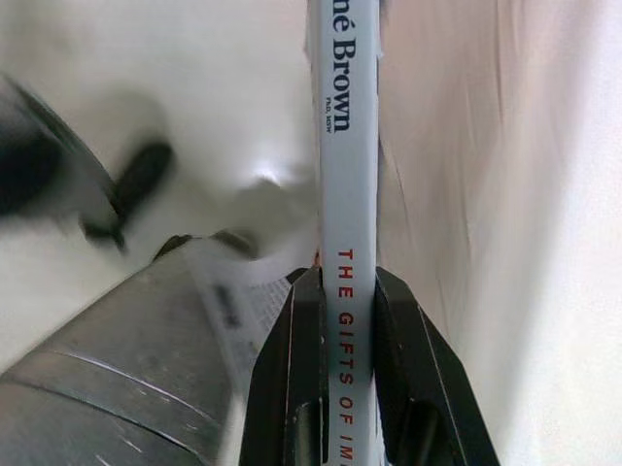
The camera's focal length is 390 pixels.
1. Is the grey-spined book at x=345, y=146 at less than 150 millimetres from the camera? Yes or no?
yes
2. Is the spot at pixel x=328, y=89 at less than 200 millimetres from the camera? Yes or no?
yes
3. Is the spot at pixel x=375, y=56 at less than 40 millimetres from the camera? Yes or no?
no
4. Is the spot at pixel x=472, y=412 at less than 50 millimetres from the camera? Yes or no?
no
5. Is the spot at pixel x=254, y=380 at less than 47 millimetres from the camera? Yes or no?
no
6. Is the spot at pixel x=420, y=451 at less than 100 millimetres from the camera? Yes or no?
yes
